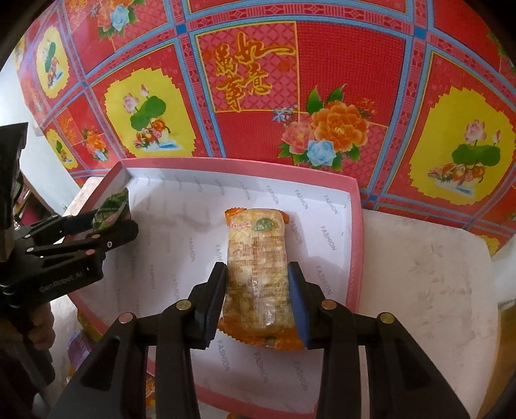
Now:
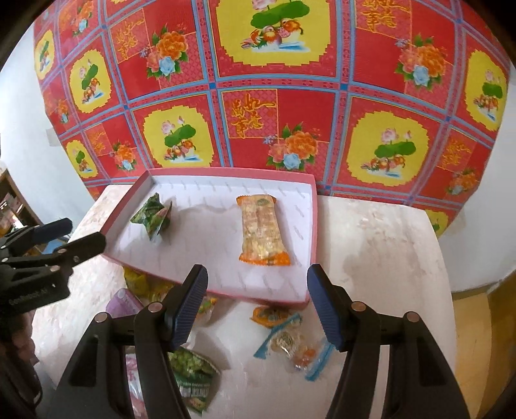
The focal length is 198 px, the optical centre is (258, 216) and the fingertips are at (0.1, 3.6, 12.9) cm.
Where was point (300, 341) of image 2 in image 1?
out of view
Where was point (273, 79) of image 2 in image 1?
[288, 5]
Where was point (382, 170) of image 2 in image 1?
[454, 182]
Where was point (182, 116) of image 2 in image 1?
[145, 84]
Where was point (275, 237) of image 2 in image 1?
[280, 298]
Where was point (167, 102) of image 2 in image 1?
[125, 68]
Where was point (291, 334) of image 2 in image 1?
out of view
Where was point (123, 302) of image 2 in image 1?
[80, 346]
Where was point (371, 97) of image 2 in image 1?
[460, 62]
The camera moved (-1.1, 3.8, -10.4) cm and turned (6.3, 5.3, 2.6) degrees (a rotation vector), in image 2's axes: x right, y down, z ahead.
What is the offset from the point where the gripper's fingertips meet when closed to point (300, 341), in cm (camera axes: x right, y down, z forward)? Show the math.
Match in image 1: out of view, so can't triangulate
Depth by eye ≈ 13.9 cm
Right of the camera ≈ 3.5 cm
Down from the camera ≈ 10.5 cm
Offset = (right, down, depth) − fingertips = (3.5, 10.5, 13.9) − (0.1, 3.6, 12.9) = (3.4, 6.9, 1.0) cm
Between the fingers? no
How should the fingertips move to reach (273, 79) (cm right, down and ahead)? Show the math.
Match in image 1: (288, 5)
Lens distortion: too large to triangulate
Depth by eye ≈ 17.8 cm
Right of the camera ≈ 1.6 cm
Down from the camera ≈ -14.8 cm
Offset = (right, down, depth) − fingertips = (1.6, -14.8, 17.8) − (0.1, 3.6, 12.9) = (1.5, -18.4, 4.9) cm
Between the fingers? no
